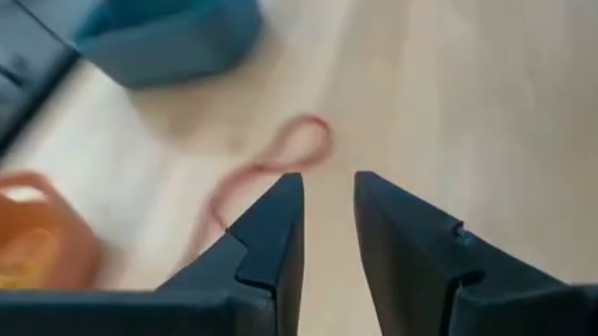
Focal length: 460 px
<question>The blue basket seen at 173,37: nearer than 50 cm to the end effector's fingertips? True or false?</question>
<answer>True</answer>
